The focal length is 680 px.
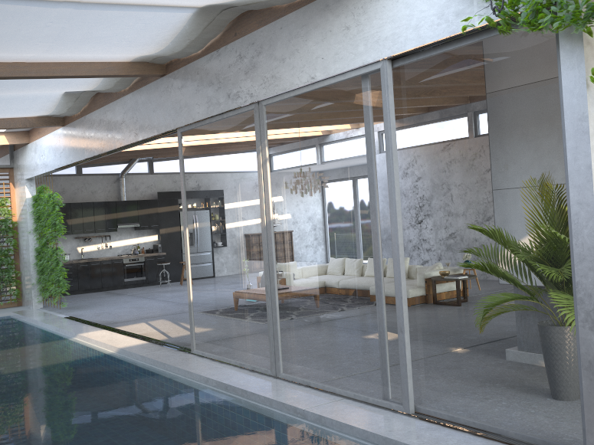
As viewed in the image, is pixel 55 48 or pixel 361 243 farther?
pixel 55 48

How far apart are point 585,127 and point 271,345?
382 centimetres

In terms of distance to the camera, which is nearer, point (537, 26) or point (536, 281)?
point (537, 26)

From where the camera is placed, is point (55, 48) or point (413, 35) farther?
point (55, 48)

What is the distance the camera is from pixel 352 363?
577 centimetres

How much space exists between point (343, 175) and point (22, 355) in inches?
228

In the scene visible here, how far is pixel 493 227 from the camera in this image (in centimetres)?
461

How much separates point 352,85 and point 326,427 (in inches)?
107

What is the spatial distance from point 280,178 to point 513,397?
295 cm

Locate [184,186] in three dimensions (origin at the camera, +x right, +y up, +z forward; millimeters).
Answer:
(-1357, 434, 8134)

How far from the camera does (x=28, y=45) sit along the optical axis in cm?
649

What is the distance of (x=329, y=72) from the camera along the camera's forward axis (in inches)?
227

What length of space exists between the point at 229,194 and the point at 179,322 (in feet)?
13.8

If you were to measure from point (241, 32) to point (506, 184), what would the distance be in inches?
139

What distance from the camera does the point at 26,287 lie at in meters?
14.5

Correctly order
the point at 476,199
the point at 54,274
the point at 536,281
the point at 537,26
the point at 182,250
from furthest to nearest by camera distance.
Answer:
the point at 182,250 → the point at 54,274 → the point at 476,199 → the point at 536,281 → the point at 537,26

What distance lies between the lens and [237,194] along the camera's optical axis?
7131 millimetres

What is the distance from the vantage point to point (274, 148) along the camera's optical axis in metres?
6.52

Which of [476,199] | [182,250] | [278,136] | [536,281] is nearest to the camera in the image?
[536,281]

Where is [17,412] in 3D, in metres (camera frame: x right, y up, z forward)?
(-2.58, -1.75, 6.20)

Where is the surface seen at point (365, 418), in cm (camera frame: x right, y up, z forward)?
(52, -150, 523)

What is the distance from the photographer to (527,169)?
14.3 ft

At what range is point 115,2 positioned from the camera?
5978mm
